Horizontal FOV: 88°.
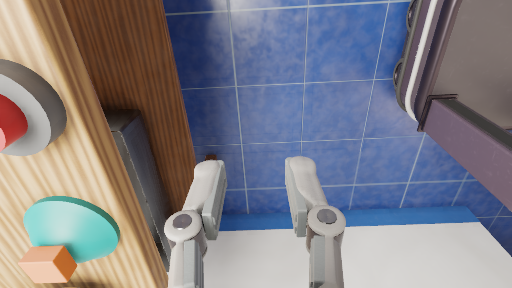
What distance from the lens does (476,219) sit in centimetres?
147.0

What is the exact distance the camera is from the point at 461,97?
2.973ft

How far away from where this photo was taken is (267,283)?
1.230 metres

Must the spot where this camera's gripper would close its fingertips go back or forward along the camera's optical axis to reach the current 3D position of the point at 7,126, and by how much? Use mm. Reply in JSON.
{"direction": "forward", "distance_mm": 131}

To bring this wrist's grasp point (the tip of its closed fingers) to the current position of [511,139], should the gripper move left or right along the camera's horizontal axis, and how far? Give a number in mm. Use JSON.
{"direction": "right", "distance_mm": 648}

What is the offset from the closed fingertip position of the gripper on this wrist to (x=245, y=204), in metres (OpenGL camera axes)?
(-0.061, -0.335, -1.432)

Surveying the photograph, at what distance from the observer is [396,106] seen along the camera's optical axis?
3.996 ft

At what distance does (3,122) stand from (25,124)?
0.025 meters

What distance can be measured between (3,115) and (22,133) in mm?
30

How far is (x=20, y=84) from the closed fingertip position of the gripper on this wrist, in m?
0.271

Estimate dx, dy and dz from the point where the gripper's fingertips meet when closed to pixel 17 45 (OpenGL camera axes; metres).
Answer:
(-0.233, 0.115, -0.140)

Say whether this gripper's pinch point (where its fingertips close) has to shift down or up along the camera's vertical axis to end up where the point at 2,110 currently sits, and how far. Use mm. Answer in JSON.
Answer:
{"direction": "up", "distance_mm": 50}

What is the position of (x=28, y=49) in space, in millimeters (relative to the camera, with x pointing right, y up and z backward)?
(-224, 93, -261)

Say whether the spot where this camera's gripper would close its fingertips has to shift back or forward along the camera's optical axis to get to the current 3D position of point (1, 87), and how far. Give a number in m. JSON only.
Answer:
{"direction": "forward", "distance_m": 0.134}

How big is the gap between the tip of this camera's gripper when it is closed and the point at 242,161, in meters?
1.269

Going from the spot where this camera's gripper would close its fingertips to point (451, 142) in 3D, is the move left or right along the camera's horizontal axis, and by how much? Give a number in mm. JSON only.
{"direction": "right", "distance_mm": 600}

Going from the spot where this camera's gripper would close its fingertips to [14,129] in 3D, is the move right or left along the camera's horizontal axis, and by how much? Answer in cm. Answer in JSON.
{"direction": "left", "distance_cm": 23.4}

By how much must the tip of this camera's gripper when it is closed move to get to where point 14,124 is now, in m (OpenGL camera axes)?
(-0.234, 0.038, -0.138)

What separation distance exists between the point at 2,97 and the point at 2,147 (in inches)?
1.89

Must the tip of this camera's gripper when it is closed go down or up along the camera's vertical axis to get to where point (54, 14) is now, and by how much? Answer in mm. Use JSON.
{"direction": "up", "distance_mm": 151}
